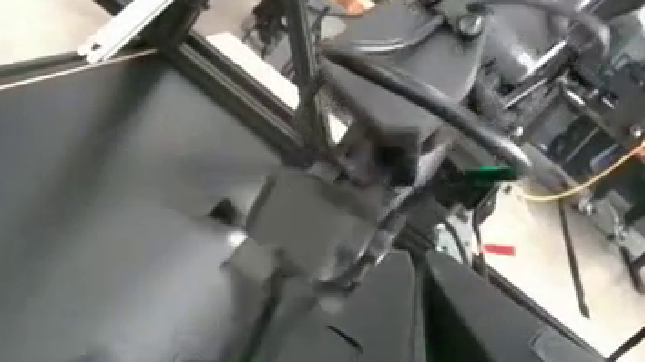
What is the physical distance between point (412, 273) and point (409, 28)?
183 millimetres

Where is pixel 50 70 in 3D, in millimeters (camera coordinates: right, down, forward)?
(-235, -96, 541)

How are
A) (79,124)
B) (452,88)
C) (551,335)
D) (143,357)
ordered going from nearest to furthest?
(551,335)
(452,88)
(143,357)
(79,124)

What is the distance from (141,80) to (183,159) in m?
0.11

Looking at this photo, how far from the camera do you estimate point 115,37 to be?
607 mm

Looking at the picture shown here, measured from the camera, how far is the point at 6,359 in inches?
12.80

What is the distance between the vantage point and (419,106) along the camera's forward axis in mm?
254

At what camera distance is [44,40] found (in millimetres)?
576

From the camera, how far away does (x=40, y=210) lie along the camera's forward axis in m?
0.42

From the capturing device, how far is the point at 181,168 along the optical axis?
54.6 cm

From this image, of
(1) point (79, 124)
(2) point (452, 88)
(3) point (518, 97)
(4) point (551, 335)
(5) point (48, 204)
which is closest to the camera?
(4) point (551, 335)

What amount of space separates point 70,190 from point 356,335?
41.5cm

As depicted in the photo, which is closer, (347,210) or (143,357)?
(347,210)

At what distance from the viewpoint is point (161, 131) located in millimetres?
569

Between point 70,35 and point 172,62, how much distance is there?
0.362 ft

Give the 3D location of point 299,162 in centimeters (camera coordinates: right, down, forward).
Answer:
(-2.4, -2.1, 68.5)

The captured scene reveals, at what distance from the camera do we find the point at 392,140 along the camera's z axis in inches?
10.43

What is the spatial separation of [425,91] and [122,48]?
0.49m

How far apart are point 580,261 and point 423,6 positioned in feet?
10.47

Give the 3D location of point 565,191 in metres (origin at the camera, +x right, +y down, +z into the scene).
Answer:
(1.455, 0.065, 3.474)

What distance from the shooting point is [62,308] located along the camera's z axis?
0.37m

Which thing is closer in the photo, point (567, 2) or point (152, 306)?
point (567, 2)

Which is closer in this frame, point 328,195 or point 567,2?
point 328,195
